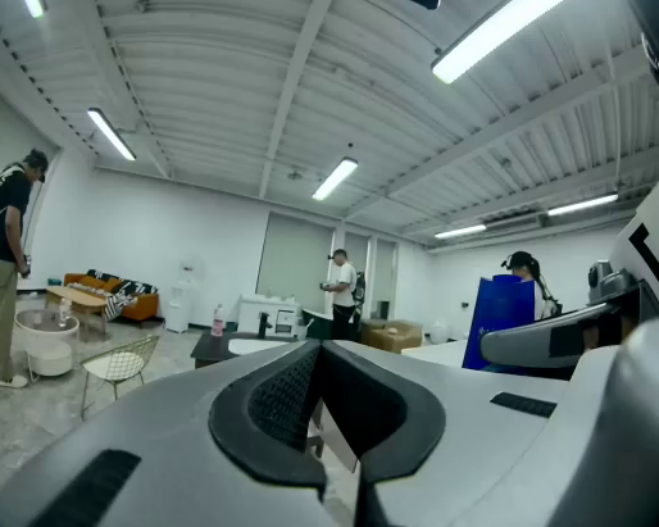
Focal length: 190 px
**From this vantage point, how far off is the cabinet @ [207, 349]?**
Close to 0.84 metres.

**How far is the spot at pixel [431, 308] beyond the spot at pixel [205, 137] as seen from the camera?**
That's about 3.14 metres.

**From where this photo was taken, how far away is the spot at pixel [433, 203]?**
The depth is 3.19 metres.

